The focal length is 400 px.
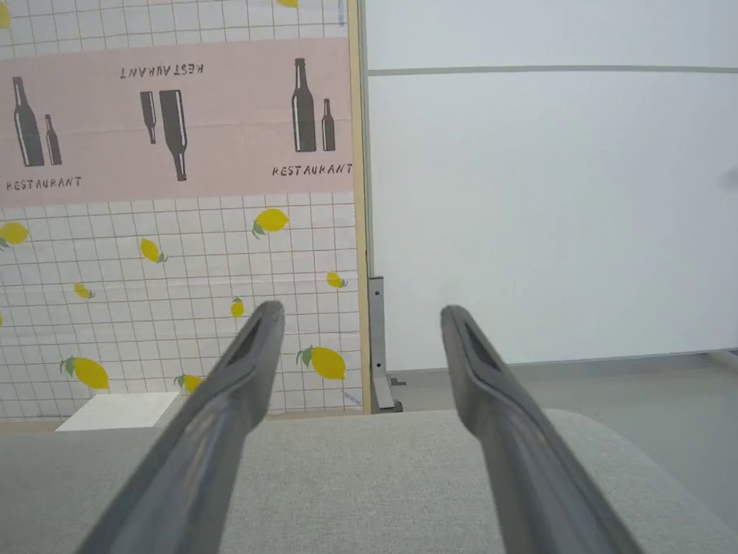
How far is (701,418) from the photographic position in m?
1.032

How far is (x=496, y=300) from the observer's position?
1138mm

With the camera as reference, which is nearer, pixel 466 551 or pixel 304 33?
pixel 466 551

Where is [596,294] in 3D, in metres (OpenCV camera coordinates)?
(0.651, 0.050, 1.153)

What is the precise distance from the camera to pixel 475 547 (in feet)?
0.977

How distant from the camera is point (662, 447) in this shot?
36.83 inches

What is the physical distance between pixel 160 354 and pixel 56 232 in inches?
14.23

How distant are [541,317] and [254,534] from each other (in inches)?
40.98

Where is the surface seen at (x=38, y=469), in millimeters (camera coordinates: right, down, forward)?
(-341, 199, 380)

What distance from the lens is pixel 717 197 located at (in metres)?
1.107

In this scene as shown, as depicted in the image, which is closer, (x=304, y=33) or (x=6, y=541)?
(x=6, y=541)

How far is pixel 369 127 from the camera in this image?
100.3cm

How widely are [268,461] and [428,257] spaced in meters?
0.787

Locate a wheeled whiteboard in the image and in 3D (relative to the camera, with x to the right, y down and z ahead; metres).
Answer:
(574, 216), at (0.558, -0.163, 1.094)

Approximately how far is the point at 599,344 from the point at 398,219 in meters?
0.710

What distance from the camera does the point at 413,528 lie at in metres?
0.313

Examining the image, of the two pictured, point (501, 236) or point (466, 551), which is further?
point (501, 236)

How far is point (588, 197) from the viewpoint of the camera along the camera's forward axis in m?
1.083
